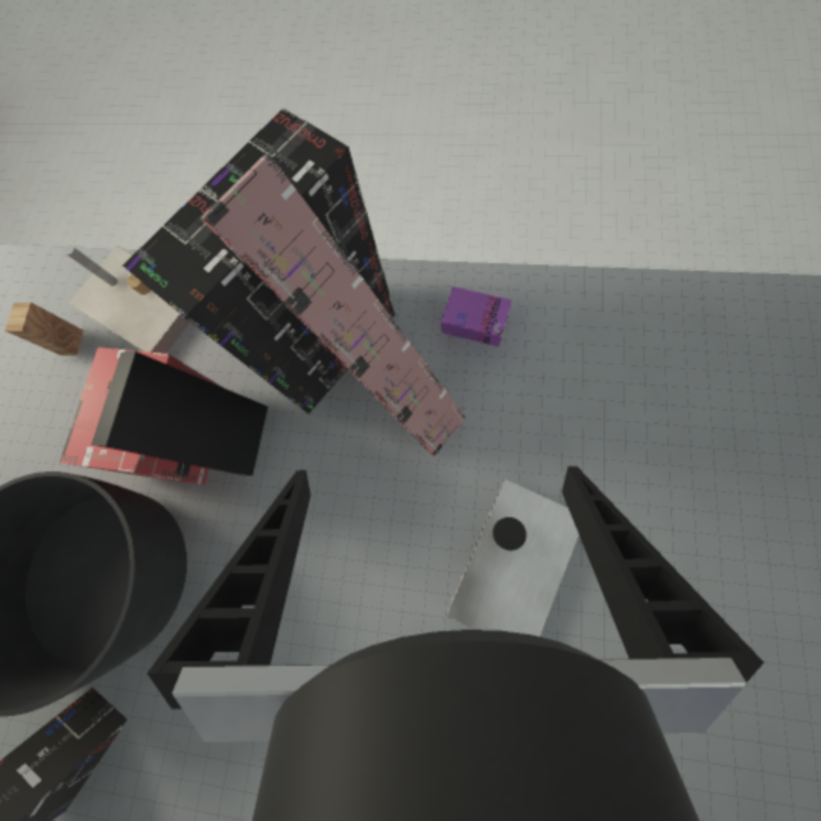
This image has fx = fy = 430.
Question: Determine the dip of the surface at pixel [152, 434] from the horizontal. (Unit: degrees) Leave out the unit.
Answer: 71

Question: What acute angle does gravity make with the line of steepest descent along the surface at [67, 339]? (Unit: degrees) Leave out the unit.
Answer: 0

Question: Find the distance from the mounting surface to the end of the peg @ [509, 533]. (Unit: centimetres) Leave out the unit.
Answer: 1.0

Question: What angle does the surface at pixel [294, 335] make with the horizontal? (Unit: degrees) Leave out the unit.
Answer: 90

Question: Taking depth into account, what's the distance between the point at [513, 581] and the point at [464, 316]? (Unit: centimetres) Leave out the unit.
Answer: 22.9

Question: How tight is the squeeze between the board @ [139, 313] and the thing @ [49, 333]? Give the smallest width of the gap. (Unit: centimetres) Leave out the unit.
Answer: 1.6

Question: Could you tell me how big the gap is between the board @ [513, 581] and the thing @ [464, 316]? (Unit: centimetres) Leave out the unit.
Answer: 12.4

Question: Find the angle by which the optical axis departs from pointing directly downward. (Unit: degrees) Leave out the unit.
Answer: 16

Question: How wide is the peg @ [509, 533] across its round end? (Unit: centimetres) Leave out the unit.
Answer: 2.6

